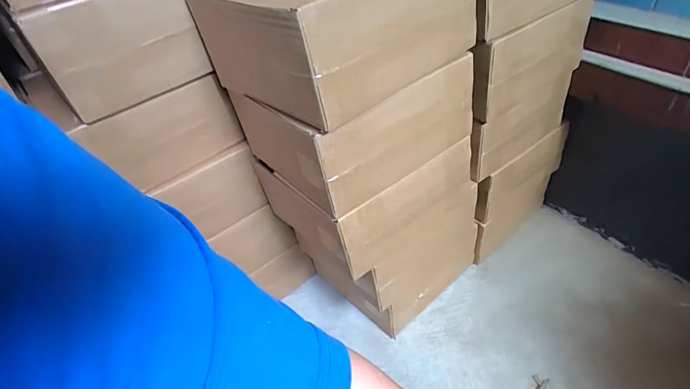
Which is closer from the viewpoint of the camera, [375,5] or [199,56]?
[375,5]

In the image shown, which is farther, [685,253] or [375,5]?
[685,253]

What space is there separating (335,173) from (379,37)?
0.157 meters

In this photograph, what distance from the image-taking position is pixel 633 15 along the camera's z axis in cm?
65.9

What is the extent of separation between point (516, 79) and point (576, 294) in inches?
18.52

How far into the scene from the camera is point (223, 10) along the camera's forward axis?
473mm

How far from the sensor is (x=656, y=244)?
0.794 metres

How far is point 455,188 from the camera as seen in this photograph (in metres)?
0.644

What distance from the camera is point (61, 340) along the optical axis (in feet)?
0.515

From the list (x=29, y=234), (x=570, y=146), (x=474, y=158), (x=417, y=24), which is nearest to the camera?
(x=29, y=234)

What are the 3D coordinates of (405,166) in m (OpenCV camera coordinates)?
(0.081, -0.037, 0.550)

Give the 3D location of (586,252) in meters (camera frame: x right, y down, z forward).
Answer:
(0.521, 0.125, 0.873)

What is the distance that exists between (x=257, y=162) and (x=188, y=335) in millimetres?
507

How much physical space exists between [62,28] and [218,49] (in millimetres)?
166

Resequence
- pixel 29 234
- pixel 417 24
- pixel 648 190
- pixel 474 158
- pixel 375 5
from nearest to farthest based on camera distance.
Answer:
pixel 29 234
pixel 375 5
pixel 417 24
pixel 474 158
pixel 648 190

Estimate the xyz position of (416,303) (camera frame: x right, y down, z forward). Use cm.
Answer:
(13.7, 20.7, 78.6)

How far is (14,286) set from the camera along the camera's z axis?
151 millimetres

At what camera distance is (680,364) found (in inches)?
26.62

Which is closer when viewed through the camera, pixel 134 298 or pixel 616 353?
pixel 134 298

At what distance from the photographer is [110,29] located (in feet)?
1.649

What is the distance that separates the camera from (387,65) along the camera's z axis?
1.448ft

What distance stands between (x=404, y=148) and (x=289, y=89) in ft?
0.538

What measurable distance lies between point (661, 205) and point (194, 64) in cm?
82.9
